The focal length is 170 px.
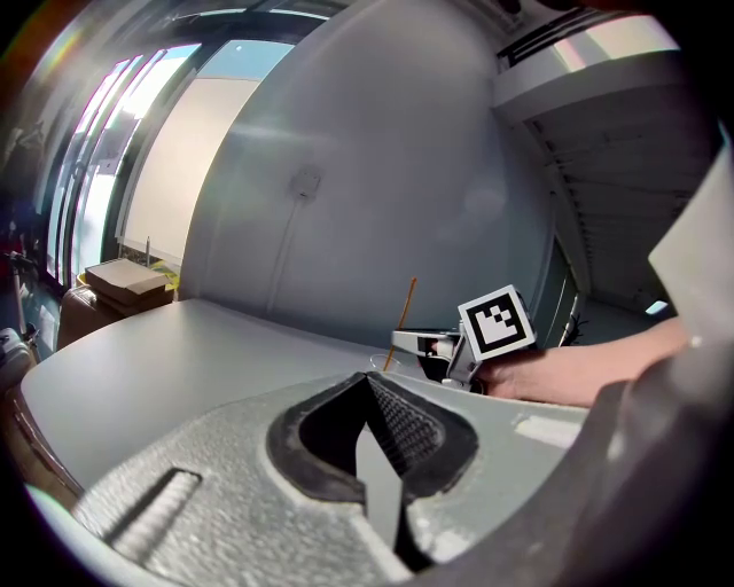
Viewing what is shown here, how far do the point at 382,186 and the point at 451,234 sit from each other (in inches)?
15.76

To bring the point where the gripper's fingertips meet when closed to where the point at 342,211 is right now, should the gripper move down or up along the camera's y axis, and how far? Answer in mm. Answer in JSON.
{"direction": "up", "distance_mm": 357}

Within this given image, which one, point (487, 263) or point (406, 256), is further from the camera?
point (487, 263)

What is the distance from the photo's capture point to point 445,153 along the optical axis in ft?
2.202

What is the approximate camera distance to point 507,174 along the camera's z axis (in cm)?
82.3

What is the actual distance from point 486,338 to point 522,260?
1374 mm

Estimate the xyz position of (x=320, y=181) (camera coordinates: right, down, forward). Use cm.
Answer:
(-17.3, -40.9, 56.5)

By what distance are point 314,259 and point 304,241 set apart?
77 millimetres

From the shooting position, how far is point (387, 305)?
29.19 inches

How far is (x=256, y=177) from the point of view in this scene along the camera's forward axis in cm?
49.0

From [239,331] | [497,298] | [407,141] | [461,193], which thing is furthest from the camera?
[461,193]

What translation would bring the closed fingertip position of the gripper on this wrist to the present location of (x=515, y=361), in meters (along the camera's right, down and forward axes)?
(0.160, 0.026, 0.043)

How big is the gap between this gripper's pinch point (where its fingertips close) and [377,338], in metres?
0.669

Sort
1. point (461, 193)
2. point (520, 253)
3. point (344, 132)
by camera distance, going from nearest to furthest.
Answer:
point (344, 132), point (461, 193), point (520, 253)

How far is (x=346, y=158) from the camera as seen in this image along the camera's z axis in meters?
0.569

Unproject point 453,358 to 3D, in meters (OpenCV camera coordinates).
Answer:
(0.098, 0.075, 0.178)

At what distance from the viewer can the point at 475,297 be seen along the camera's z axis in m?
0.908

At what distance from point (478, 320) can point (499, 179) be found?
1.195m

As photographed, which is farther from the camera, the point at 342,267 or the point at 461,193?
the point at 461,193

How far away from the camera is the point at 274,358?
0.379 meters

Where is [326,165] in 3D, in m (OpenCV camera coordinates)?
(-0.154, -0.475, 0.555)

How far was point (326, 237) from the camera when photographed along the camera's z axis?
61.6cm

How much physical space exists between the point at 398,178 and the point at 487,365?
2.411ft

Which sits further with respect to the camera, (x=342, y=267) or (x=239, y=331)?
(x=342, y=267)

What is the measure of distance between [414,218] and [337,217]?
328 mm

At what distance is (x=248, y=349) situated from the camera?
368 mm

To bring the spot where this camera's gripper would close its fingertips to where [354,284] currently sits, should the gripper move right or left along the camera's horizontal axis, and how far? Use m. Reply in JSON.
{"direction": "left", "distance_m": 0.057}
